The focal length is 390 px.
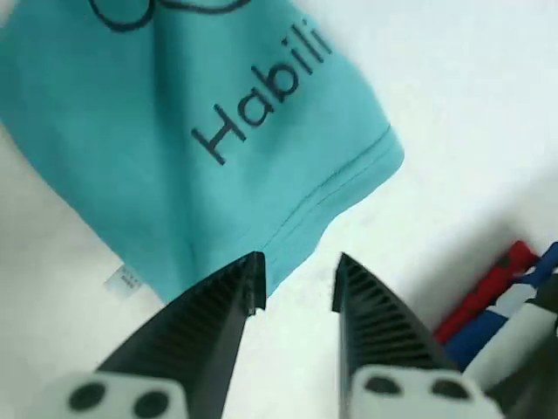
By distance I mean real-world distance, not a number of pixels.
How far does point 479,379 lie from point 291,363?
9.8 centimetres

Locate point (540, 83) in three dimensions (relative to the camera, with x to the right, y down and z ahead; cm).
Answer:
(12.9, -6.4, 19.9)

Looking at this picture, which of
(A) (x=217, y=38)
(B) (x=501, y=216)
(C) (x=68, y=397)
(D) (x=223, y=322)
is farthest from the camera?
(B) (x=501, y=216)

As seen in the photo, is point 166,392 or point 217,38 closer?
point 166,392

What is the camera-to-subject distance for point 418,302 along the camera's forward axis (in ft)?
0.738

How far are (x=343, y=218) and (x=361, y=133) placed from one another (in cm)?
4.5

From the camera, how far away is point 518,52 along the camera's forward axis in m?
0.194

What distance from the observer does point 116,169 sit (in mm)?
191

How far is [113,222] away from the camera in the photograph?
0.198m

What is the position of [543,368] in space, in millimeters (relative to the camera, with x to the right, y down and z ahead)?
(112, 70, 172)

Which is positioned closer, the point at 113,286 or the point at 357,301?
the point at 357,301

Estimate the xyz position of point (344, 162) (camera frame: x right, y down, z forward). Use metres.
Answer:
(0.030, -0.024, 0.201)

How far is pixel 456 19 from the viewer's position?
0.615 ft

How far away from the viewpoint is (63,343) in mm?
213

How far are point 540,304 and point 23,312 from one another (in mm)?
262

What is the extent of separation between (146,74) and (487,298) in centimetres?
20.9

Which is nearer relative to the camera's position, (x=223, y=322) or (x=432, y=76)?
(x=223, y=322)

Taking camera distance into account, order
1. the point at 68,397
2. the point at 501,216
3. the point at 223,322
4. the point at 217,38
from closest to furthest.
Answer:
the point at 68,397 < the point at 223,322 < the point at 217,38 < the point at 501,216

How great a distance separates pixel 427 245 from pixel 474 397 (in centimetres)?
15.1

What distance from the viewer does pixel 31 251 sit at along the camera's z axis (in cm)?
20.0

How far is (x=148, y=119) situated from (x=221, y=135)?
0.115 feet

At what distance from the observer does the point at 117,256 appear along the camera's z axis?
205mm

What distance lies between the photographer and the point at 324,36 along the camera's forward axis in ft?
0.606
